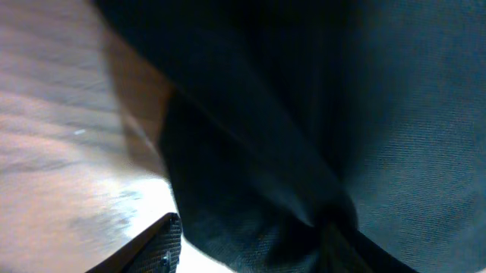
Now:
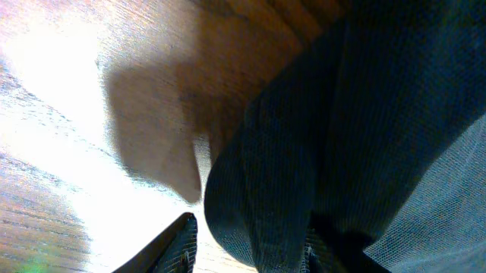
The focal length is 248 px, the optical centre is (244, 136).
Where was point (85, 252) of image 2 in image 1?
out of view
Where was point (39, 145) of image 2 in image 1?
out of view
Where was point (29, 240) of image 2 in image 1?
out of view
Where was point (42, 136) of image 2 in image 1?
out of view
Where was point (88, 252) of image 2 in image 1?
out of view
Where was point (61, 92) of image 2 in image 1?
out of view
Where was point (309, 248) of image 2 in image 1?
on the gripper
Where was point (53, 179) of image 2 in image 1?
out of view
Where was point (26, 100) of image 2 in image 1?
out of view
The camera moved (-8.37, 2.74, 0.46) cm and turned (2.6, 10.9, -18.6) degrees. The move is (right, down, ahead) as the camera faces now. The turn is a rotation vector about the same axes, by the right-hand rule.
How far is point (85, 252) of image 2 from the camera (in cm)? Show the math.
Same point in image 1: out of view, so can't triangulate
Estimated depth: about 10.4 cm
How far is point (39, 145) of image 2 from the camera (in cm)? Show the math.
Same point in image 1: out of view, so can't triangulate
Estimated depth: about 8.1 cm
